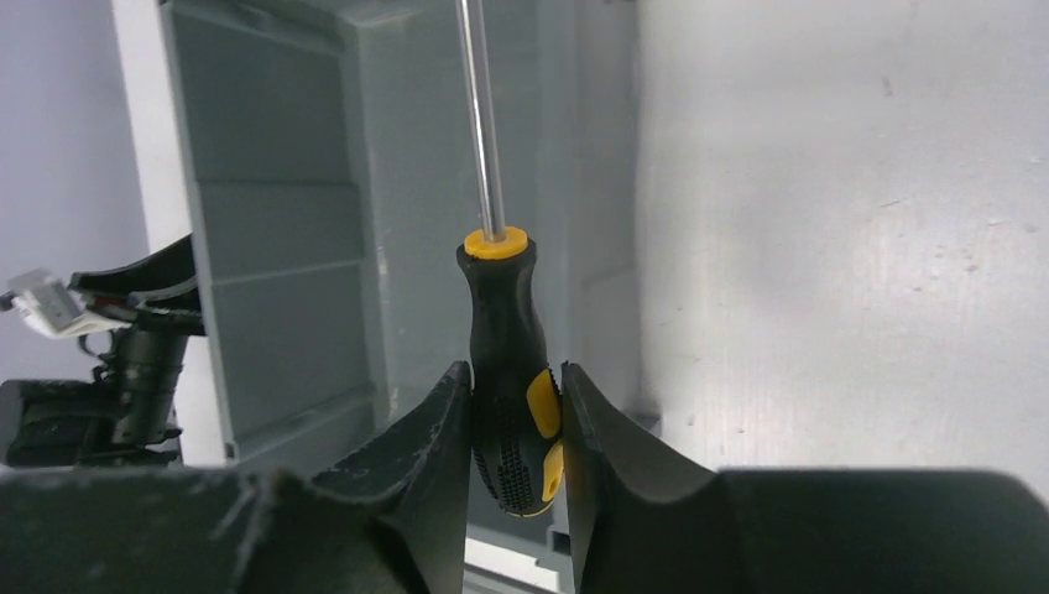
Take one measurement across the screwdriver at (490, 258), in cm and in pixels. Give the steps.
Physical size ≈ 1.8 cm
Endpoints: (458, 261), (536, 255)
Size in pixels = √((536 - 458)² + (261 - 255)²) = 78 px
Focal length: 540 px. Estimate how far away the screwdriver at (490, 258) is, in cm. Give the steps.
Distance = focal length · physical size / size in pixels = 540 · 1.8 / 78 = 12.5 cm
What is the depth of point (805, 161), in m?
0.336
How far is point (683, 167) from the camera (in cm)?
37.0
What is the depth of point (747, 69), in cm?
34.2
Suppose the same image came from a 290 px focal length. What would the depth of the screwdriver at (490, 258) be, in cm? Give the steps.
Distance = focal length · physical size / size in pixels = 290 · 1.8 / 78 = 6.7 cm
